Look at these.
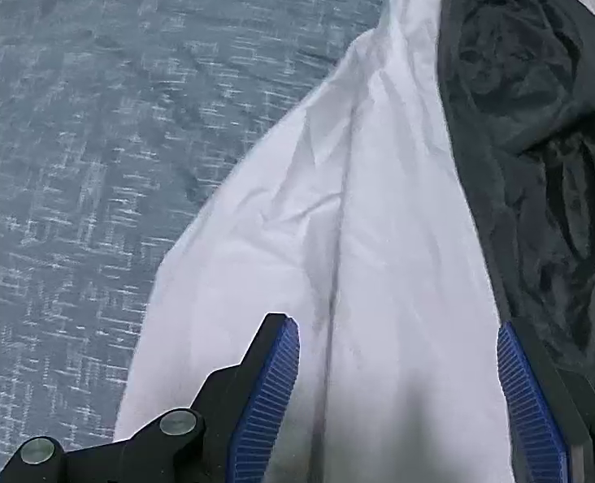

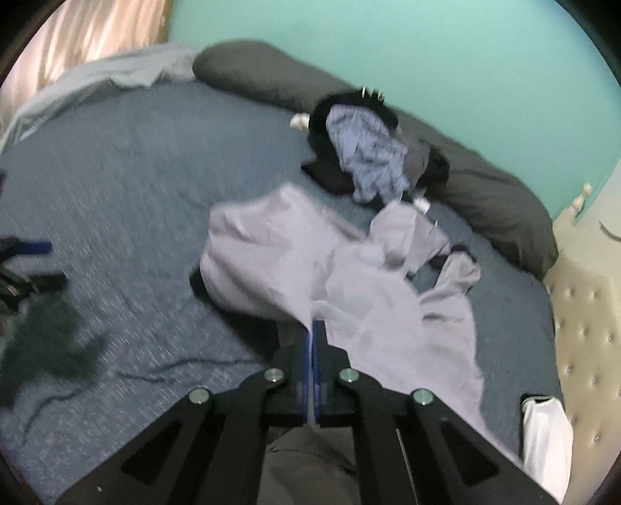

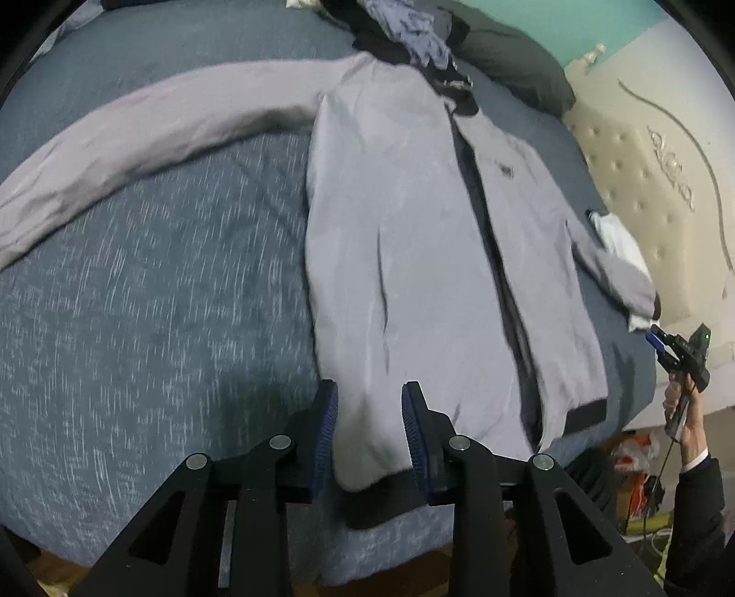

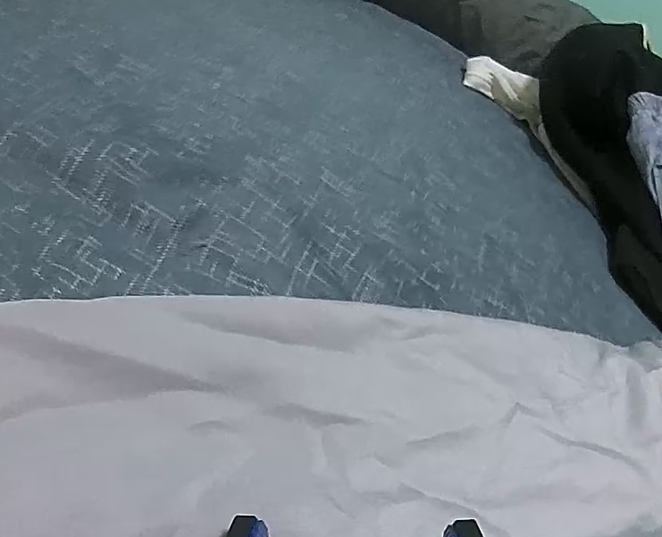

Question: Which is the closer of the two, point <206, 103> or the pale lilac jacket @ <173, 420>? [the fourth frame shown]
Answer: the pale lilac jacket @ <173, 420>

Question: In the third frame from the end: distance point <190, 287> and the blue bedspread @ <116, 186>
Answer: about 26.8 cm

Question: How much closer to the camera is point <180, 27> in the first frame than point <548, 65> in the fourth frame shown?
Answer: 29.5 cm

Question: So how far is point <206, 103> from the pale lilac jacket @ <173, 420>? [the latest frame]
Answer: about 20.1 cm

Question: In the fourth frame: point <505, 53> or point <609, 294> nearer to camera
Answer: point <609, 294>

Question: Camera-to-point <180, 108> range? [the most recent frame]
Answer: about 27.2 cm

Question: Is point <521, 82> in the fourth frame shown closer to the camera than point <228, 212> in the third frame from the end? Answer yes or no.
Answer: no

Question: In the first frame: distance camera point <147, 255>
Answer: about 25.1 cm

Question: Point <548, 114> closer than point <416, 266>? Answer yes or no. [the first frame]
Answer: no

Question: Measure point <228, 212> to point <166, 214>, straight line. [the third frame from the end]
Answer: about 15.9 cm

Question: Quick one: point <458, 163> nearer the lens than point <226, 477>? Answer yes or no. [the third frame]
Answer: no

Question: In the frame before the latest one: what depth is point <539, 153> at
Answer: about 60.2 cm

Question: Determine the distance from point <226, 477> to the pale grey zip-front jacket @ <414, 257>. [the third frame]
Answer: about 24.3 cm

